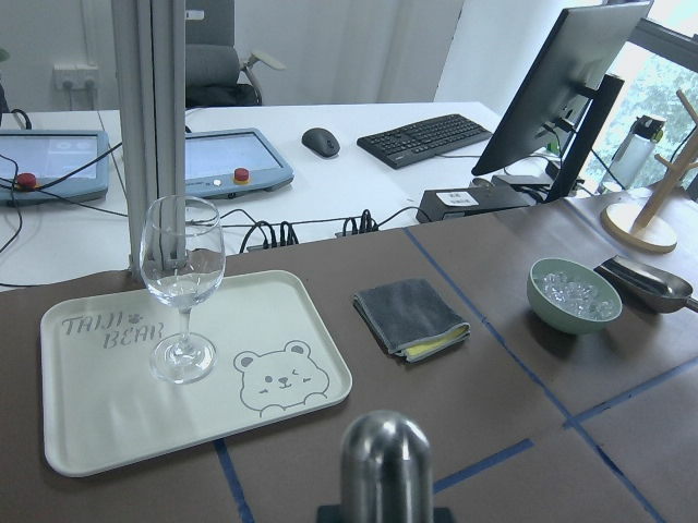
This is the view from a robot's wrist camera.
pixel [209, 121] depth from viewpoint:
125.3cm
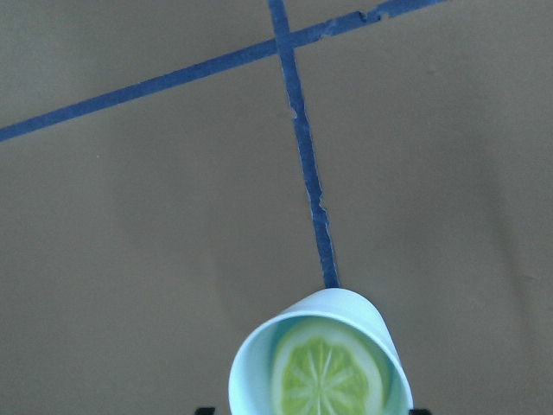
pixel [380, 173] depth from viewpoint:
23.6cm
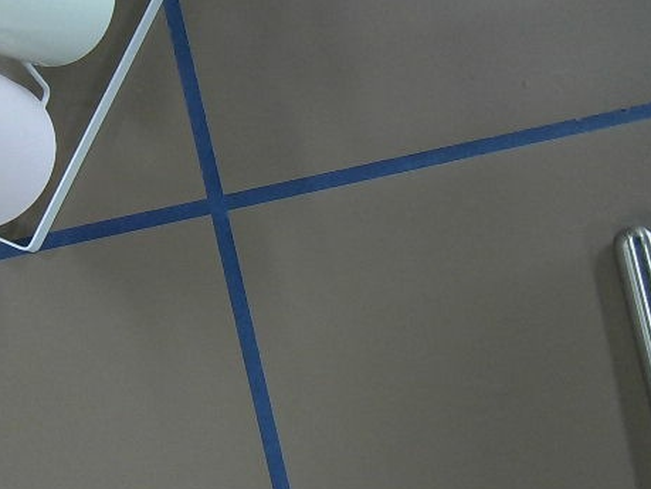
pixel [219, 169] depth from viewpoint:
40.5cm
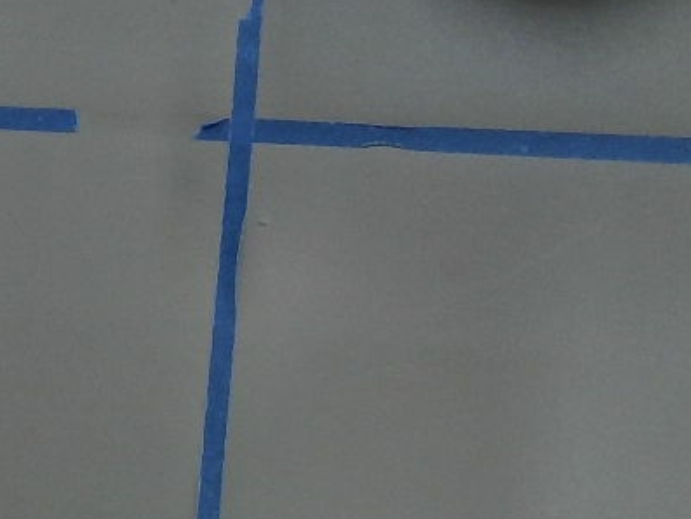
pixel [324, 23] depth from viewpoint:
32.5cm
